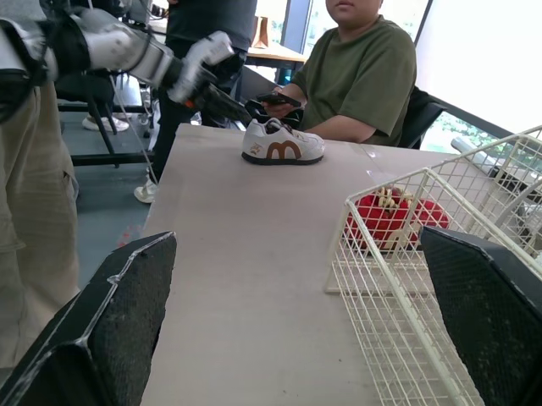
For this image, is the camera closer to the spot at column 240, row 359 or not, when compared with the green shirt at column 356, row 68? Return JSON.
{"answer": true}
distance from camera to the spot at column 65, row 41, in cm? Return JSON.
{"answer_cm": 36.4}
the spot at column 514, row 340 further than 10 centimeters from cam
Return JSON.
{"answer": false}
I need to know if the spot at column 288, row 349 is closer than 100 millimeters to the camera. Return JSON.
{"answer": false}
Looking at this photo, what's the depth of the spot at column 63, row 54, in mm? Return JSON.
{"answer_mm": 365}
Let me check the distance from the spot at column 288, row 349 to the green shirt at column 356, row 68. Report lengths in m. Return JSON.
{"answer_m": 0.879}
